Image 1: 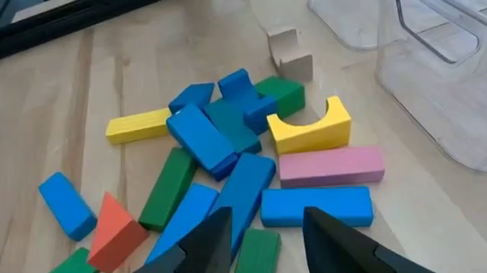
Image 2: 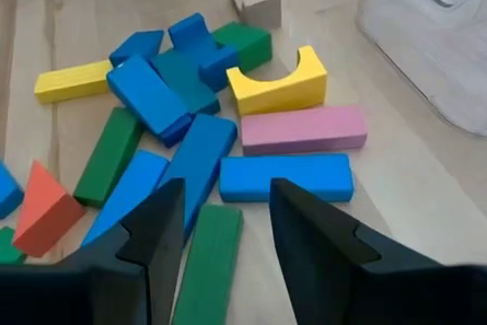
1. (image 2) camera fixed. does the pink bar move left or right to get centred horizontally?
left
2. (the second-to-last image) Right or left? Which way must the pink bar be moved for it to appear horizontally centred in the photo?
left
